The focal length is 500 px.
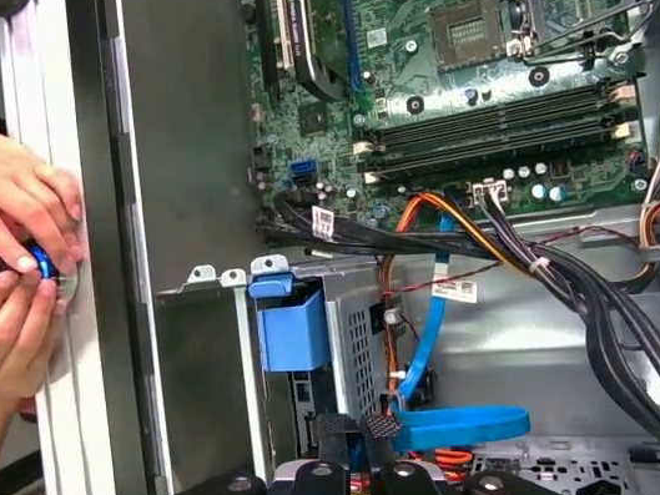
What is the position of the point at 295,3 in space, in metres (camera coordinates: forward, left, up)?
(0.280, 0.020, 0.139)

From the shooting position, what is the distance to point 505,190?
0.28 m

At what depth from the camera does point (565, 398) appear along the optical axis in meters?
0.31

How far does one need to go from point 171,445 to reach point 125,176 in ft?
0.40

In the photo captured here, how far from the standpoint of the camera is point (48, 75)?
477mm

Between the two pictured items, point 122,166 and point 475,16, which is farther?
point 475,16

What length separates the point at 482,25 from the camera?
307 millimetres

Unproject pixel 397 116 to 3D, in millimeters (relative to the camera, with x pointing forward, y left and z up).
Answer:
(329, -45, 87)

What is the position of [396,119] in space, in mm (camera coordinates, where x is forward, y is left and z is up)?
(329, -44, 85)

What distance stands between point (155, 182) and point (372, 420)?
0.15 metres

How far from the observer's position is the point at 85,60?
0.720 feet

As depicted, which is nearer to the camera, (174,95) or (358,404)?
(358,404)

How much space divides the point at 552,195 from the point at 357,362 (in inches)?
6.06

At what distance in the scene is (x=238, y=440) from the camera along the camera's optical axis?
0.30 metres

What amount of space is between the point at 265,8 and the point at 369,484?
334 mm

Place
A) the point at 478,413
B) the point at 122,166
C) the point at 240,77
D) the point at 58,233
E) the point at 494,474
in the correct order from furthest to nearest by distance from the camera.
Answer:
the point at 58,233
the point at 240,77
the point at 122,166
the point at 478,413
the point at 494,474

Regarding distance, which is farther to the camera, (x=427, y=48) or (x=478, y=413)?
(x=427, y=48)

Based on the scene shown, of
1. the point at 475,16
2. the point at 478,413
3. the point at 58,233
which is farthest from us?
the point at 58,233

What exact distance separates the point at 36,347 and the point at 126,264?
28.1cm

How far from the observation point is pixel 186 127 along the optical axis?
0.896 feet

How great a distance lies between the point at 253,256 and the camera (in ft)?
1.11

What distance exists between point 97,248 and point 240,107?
17.2 cm

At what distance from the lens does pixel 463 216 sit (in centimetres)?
26.4
